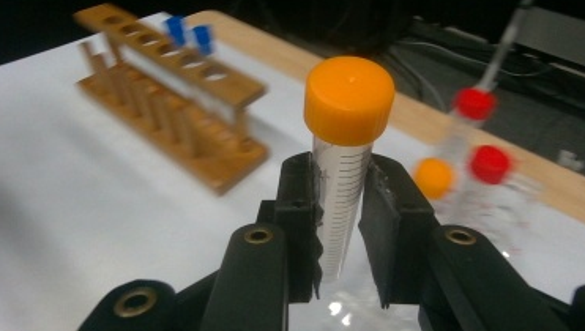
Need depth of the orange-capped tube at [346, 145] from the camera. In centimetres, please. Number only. 7
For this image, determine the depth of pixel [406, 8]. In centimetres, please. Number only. 167
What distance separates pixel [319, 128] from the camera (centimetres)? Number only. 7
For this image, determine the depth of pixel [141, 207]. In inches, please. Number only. 12
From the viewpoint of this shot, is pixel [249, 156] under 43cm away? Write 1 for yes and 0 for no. 1
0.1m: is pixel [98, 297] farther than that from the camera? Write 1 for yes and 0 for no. 1
